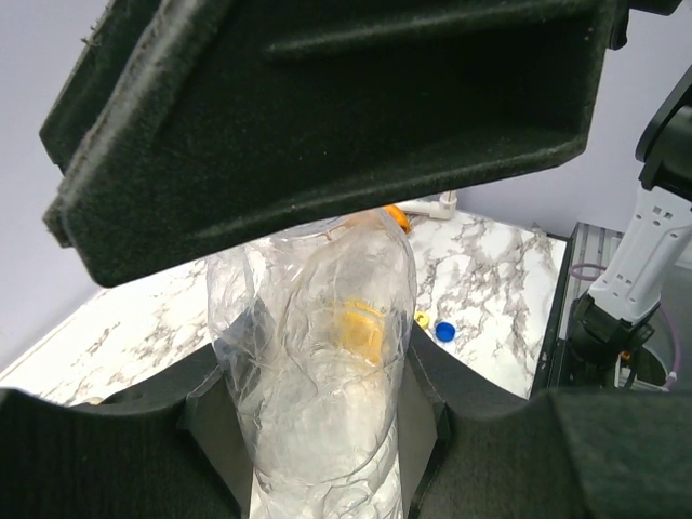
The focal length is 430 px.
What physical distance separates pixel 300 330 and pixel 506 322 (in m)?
0.650

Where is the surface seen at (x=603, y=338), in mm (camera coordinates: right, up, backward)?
(330, -96, -545)

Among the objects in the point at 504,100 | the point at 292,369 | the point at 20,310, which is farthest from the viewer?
the point at 20,310

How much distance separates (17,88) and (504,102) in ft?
2.285

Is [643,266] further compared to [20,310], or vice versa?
[20,310]

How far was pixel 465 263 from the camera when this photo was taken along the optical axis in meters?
0.780

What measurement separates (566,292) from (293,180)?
2.486 feet

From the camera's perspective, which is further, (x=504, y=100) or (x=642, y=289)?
(x=642, y=289)

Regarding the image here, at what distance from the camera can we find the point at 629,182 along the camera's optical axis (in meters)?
0.743

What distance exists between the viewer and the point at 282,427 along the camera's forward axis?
102mm

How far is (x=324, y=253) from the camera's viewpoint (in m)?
0.091

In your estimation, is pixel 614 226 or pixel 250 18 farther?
pixel 614 226

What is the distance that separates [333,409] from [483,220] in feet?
2.695

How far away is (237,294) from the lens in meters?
0.096

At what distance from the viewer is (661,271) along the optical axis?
1.437ft

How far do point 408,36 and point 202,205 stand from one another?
0.126 feet

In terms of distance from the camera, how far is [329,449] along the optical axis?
0.344 ft

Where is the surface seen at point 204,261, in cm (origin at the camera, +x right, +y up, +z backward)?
(-27.1, 0.7, -79.3)

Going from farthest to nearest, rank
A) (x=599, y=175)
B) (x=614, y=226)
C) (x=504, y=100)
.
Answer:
(x=614, y=226)
(x=599, y=175)
(x=504, y=100)

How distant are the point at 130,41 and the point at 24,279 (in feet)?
2.335

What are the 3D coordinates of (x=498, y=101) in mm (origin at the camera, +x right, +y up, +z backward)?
(26, 28, -73)

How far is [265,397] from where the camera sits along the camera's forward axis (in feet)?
0.324

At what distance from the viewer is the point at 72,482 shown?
0.045 metres
